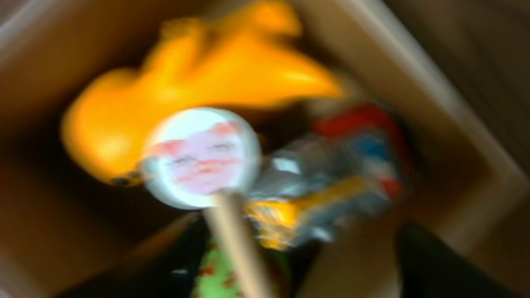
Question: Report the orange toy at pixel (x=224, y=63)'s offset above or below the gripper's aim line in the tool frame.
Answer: Up: 3.3 cm.

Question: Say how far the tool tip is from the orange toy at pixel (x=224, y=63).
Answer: About 10.8 cm.

